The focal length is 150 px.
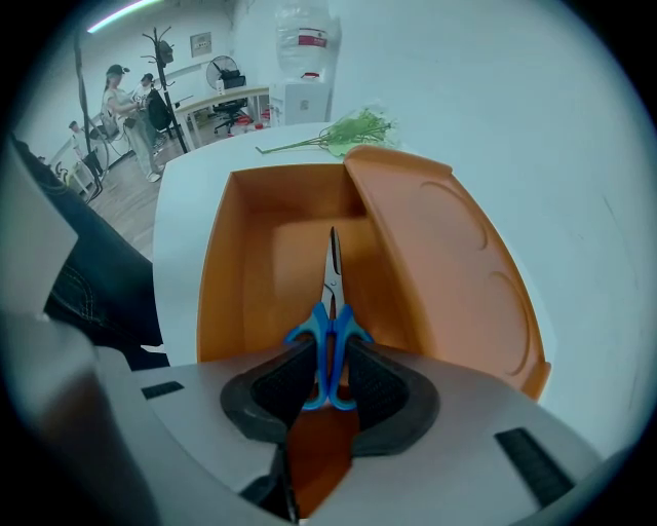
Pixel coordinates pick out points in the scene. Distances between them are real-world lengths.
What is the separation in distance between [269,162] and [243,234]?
0.541 feet

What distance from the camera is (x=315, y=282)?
0.136 metres

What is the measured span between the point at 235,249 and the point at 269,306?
57 millimetres

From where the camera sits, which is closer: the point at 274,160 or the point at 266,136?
the point at 274,160

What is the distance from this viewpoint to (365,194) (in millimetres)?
112

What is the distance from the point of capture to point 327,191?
14.5 centimetres

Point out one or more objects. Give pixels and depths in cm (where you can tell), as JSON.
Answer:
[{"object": "scissors", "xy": [331, 308]}, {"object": "orange lid", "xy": [441, 267], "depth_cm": 9.4}, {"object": "container", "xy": [236, 267], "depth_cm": 12.0}, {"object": "table", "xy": [185, 216]}]

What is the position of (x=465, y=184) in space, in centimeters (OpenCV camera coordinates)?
(46.3, -27.0, 39.8)

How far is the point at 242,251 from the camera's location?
0.437 ft

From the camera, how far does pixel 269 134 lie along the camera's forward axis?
0.280 meters

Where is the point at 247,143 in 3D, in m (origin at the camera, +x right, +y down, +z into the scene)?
(-0.173, -0.251, 0.254)

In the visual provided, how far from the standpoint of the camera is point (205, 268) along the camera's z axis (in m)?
0.079

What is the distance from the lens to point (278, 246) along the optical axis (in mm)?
146

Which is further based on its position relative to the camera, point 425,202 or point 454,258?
point 425,202

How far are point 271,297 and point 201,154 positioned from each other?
35.8 centimetres

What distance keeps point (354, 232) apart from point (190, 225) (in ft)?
0.653

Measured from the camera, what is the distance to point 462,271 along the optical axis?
95 millimetres

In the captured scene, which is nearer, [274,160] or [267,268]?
[267,268]
